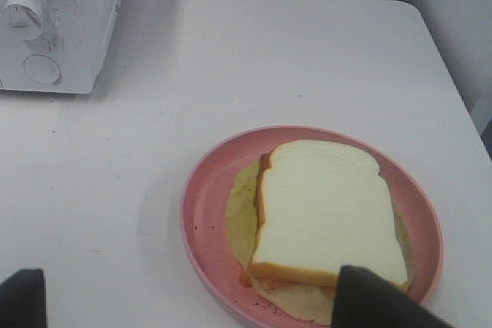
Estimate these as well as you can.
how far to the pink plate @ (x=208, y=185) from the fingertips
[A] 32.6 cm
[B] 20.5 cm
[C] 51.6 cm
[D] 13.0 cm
[A]

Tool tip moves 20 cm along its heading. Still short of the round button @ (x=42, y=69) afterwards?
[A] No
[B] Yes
[B]

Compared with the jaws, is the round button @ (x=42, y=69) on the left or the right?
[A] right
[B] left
[B]

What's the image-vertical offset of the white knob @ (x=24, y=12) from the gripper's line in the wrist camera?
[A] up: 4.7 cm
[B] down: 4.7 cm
[A]

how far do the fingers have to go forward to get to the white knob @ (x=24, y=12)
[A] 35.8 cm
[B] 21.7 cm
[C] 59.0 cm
[A]

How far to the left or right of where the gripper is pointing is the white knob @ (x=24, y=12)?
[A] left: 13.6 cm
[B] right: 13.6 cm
[A]

